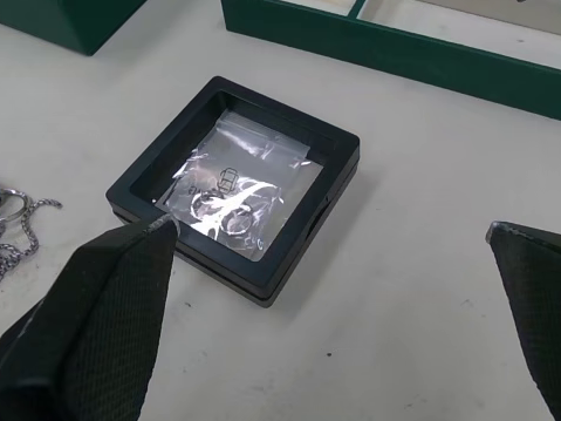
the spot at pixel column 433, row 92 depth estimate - 20.0 cm
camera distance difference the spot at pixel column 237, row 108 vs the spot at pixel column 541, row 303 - 10.5 cm
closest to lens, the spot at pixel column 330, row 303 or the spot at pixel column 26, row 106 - the spot at pixel column 330, row 303
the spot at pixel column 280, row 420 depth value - 14.0 cm
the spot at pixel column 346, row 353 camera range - 14.8 cm
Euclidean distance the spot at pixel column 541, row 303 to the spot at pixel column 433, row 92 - 13.9 cm
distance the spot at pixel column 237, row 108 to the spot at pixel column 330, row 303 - 8.7 cm
